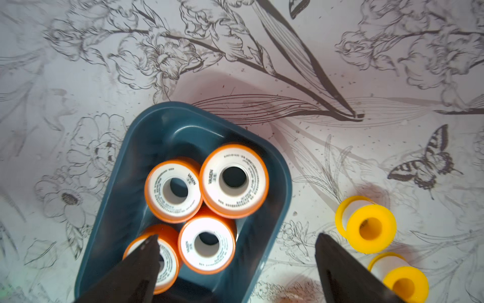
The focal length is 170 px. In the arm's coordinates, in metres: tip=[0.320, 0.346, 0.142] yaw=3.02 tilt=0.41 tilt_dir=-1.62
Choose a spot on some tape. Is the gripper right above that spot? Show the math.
Tape: pixel (234, 202)
Where the gripper would land: (241, 196)
Offset right in the picture ≈ -0.007 m
Offset up in the picture ≈ -0.006 m
Picture right, in the arm's axes = (cos(yaw), sin(yaw)) = (cos(3.02), sin(3.02)) = (-0.993, 0.121)
Picture up, in the arm's axes = (-sin(yaw), cos(yaw)) = (-0.121, -0.993)
Move = offset right * picture right + offset up * picture up = -0.007 * (-0.993, 0.121) + (-0.006) * (-0.121, -0.993) = (0.008, 0.005) m
Target = tip + move = (0.320, 0.346) + (0.008, 0.005) = (0.328, 0.351) m
Length of the move = sqrt(0.008^2 + 0.005^2) = 0.009 m
Lined up (within 0.02 m)? 0.009 < 0.02, so yes
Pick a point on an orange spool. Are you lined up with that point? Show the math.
Orange spool: pixel (207, 258)
Where the gripper would land: (241, 196)
Offset right in the picture ≈ -0.037 m
Offset up in the picture ≈ -0.068 m
Picture right, in the arm's axes = (cos(yaw), sin(yaw)) = (cos(3.02), sin(3.02)) = (-0.993, 0.121)
Picture up, in the arm's axes = (-sin(yaw), cos(yaw)) = (-0.121, -0.993)
Move = offset right * picture right + offset up * picture up = -0.037 * (-0.993, 0.121) + (-0.068) * (-0.121, -0.993) = (0.045, 0.063) m
Target = tip + move = (0.320, 0.346) + (0.045, 0.063) = (0.365, 0.409) m
Length of the move = sqrt(0.045^2 + 0.063^2) = 0.077 m
Lined up (within 0.02 m)? 0.077 >= 0.02, so no
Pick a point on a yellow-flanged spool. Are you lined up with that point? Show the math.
Yellow-flanged spool: pixel (365, 221)
Where the gripper would land: (241, 196)
Offset right in the picture ≈ 0.153 m
Offset up in the picture ≈ -0.037 m
Picture right, in the arm's axes = (cos(yaw), sin(yaw)) = (cos(3.02), sin(3.02)) = (-0.993, 0.121)
Picture up, in the arm's axes = (-sin(yaw), cos(yaw)) = (-0.121, -0.993)
Move = offset right * picture right + offset up * picture up = 0.153 * (-0.993, 0.121) + (-0.037) * (-0.121, -0.993) = (-0.147, 0.055) m
Target = tip + move = (0.320, 0.346) + (-0.147, 0.055) = (0.173, 0.401) m
Length of the move = sqrt((-0.147)^2 + 0.055^2) = 0.157 m
Lined up (within 0.02 m)? 0.157 >= 0.02, so no
